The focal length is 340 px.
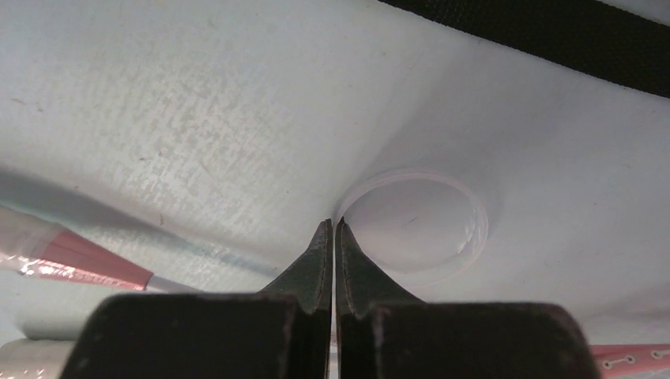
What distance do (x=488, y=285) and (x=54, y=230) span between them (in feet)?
0.681

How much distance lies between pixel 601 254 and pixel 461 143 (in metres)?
0.092

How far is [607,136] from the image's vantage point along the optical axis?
0.123 metres

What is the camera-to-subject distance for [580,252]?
0.509 feet

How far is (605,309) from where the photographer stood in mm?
176

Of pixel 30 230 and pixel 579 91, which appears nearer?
pixel 579 91

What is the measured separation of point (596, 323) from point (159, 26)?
247 millimetres

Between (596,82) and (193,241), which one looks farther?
(193,241)

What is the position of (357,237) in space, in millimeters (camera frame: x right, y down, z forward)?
(9, 22, 160)

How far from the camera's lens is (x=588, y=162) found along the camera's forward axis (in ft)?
0.426

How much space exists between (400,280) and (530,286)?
0.065 m

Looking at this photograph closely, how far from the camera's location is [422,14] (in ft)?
0.344

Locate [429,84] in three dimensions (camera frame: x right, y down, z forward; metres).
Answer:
(0.032, -0.036, 0.118)

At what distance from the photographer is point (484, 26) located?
10.5 centimetres

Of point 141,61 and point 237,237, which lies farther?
point 237,237

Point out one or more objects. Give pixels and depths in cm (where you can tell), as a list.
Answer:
- black strap (553,31): 10.5 cm
- clear round cap (419,229)

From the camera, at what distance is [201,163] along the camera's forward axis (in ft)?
0.468

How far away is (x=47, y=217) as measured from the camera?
16.7cm
